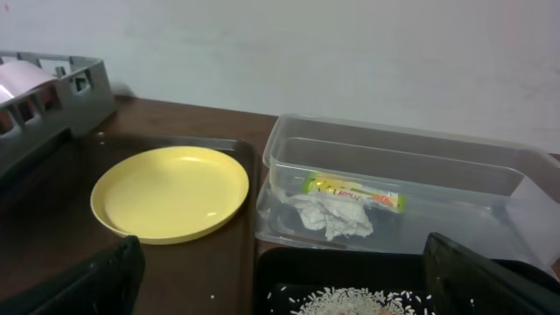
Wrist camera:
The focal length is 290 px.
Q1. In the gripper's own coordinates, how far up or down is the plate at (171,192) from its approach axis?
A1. 0.125 metres down

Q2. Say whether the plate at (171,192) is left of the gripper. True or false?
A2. true

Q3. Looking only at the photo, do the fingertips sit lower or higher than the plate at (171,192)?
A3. lower

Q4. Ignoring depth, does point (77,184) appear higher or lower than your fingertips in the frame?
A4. higher

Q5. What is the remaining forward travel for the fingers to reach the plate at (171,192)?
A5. 0.243 metres

